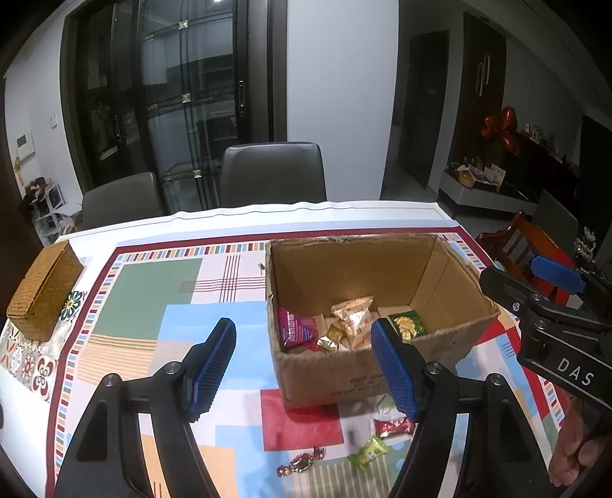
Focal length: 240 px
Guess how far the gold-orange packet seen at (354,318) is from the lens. 31.5 centimeters.
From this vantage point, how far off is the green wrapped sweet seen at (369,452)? 19.7 centimeters.
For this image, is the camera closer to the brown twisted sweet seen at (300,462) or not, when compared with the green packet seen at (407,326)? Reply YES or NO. YES.
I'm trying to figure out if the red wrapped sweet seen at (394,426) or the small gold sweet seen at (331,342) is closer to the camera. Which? The red wrapped sweet.
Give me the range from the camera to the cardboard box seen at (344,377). 18.8 centimeters.
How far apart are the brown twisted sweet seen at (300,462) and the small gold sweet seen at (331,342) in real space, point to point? 16.4 centimeters.
